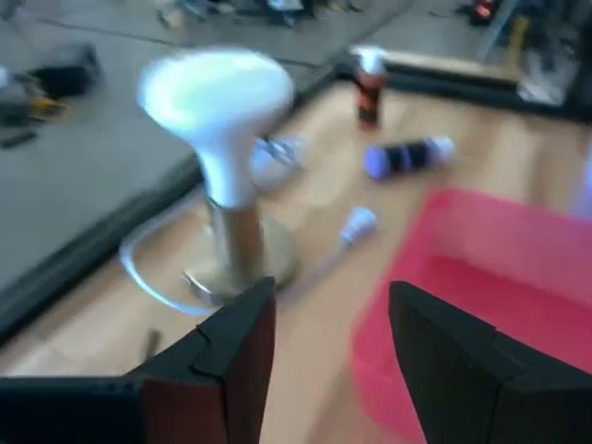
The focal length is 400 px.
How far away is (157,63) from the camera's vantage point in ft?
10.703

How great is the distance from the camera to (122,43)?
11.973 ft

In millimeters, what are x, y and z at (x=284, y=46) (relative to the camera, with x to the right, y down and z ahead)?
(-100, -1495, 3402)

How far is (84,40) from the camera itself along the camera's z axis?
147.34 inches

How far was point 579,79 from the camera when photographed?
515mm

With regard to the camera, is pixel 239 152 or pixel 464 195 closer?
pixel 239 152

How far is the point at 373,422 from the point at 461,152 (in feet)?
1.168

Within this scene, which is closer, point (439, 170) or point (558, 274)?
point (558, 274)

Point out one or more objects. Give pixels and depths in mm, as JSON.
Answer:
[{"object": "white ball-topped stand", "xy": [222, 160], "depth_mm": 259}]

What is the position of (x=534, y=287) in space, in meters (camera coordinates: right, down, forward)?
(0.195, 0.054, 0.324)

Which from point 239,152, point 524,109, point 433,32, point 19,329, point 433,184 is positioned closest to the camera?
point 239,152

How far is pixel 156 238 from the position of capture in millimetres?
387

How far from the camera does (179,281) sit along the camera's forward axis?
13.50 inches

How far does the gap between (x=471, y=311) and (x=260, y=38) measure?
370.8 cm

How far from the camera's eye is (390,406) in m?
0.220

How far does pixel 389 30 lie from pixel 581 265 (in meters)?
3.806

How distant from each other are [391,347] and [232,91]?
0.670 feet

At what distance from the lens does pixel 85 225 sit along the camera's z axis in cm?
173.3
